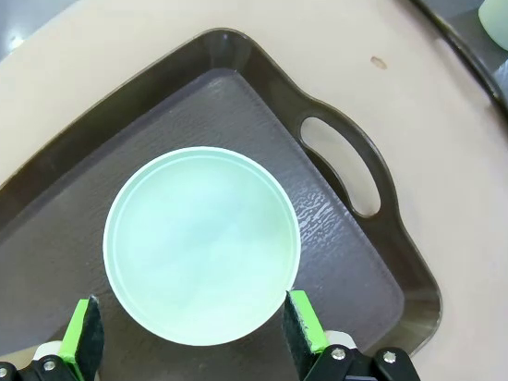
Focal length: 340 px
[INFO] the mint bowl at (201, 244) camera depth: 19.3 cm
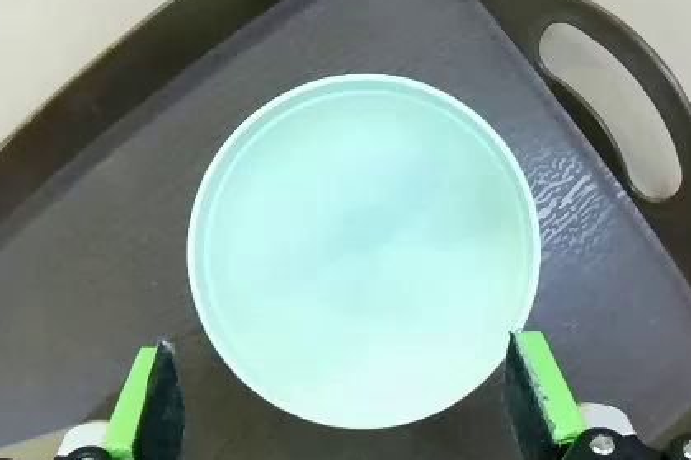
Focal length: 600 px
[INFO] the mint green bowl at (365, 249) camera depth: 19.6 cm
